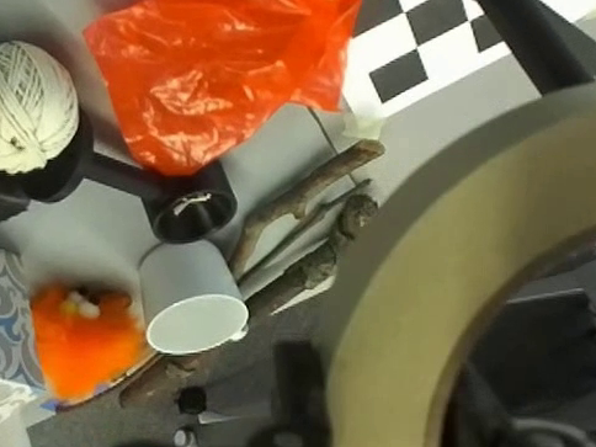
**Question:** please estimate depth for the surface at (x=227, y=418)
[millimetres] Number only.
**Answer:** 2591

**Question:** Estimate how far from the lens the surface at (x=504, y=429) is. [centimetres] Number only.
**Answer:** 13.3

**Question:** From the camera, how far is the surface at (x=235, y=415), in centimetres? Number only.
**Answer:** 258.5

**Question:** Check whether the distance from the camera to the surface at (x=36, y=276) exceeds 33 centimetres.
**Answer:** Yes.

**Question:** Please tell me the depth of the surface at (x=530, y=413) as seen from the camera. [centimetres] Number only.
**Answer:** 334.3

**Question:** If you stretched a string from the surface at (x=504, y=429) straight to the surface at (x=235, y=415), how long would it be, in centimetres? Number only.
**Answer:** 251.6

